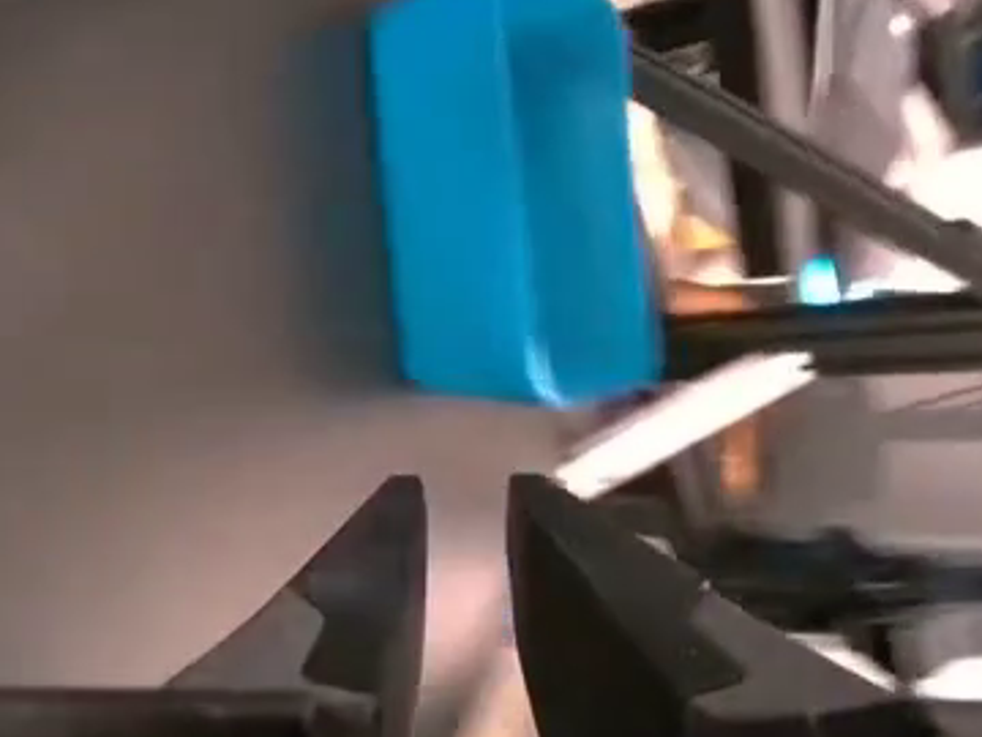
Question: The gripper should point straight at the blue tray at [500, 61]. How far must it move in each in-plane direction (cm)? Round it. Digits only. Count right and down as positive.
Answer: (3, -5)

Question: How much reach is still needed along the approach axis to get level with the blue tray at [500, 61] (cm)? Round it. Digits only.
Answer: 25

